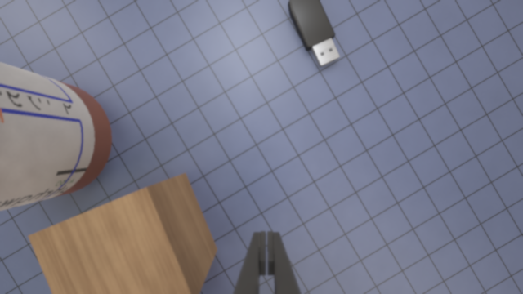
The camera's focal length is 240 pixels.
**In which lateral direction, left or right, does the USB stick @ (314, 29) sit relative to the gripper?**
right

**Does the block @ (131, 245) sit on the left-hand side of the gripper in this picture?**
yes

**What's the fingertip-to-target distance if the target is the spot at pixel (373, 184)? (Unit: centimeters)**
about 7.8 cm

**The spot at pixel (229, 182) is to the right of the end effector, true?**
no

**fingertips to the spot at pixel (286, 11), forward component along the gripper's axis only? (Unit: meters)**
about 0.073 m

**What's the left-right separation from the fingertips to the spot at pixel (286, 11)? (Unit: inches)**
0.5 in right

